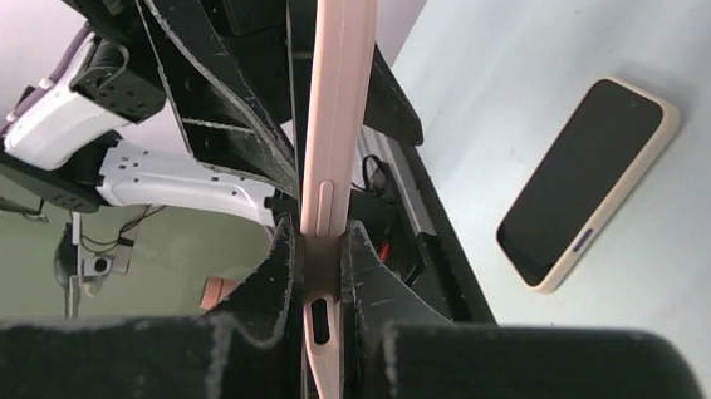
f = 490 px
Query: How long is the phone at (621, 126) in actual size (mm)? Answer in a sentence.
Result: It's about 147 millimeters long.
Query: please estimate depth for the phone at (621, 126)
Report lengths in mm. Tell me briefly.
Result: Approximately 313 millimeters.
